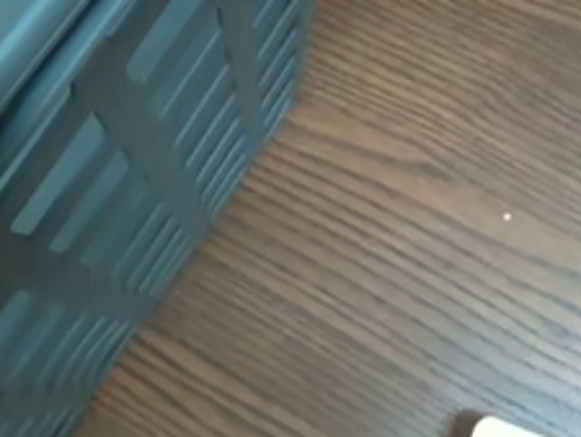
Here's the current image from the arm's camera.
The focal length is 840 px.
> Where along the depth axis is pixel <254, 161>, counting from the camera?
The camera sees pixel <254, 161> at a depth of 14.3 inches.
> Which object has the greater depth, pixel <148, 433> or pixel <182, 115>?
Depth comparison of pixel <148, 433> and pixel <182, 115>: the farther is pixel <148, 433>.
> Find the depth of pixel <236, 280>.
From the viewpoint of this photo, pixel <236, 280> is 14.3 inches away.
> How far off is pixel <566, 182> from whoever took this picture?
The z-distance from the camera to pixel <566, 182> is 14.3 inches.
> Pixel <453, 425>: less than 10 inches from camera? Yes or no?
No.
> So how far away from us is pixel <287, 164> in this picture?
Seen from the camera, pixel <287, 164> lies at a depth of 14.7 inches.
